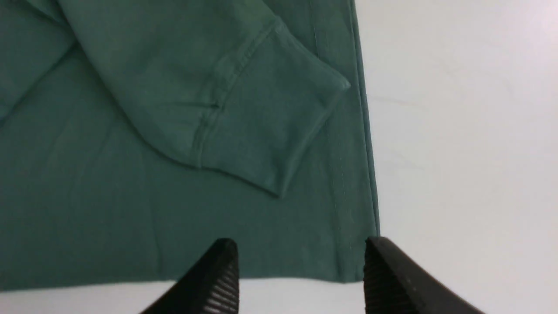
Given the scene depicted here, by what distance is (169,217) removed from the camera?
0.262m

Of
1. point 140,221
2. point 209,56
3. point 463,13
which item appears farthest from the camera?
point 140,221

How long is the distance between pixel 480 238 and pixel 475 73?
96 mm

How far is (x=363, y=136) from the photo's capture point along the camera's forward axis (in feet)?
0.767

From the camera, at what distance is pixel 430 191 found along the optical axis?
0.233 meters

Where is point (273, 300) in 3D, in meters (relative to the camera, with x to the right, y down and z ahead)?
(-0.009, 0.090, 0.261)

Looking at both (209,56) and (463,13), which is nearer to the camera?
(463,13)

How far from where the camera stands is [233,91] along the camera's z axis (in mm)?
238

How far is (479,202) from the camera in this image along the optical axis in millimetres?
230

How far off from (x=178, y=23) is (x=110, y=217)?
0.135m

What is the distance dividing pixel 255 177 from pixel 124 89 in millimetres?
98

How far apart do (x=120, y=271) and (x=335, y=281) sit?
0.483 ft

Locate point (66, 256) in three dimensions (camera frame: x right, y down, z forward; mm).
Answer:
(-155, 64, 278)

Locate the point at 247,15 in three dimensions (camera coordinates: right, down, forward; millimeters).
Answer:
(-23, -86, 230)

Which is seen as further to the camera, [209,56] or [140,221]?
[140,221]

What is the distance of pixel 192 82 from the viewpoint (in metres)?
0.242

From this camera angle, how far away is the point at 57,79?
26.3 centimetres

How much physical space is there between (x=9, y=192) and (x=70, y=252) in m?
0.059

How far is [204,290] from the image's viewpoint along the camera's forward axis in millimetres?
86

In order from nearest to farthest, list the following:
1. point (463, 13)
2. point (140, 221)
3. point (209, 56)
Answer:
1. point (463, 13)
2. point (209, 56)
3. point (140, 221)

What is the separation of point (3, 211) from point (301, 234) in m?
0.209

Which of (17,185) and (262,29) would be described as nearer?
(262,29)

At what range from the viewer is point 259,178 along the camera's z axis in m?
0.247
